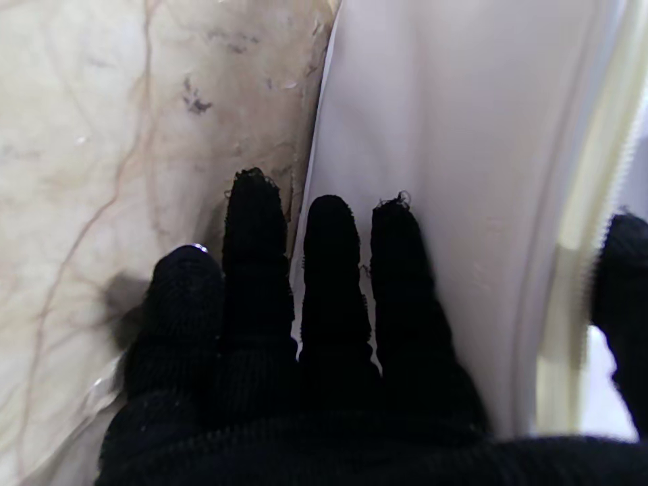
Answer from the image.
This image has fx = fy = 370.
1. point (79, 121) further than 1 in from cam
Yes.
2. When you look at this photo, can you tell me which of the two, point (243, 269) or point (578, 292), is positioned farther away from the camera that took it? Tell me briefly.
Between point (578, 292) and point (243, 269), the one that lies farther from the camera is point (243, 269).
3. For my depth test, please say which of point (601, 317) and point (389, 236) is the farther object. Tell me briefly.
As for point (601, 317) and point (389, 236), the farther away is point (389, 236).
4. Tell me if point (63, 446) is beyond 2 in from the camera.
Yes.
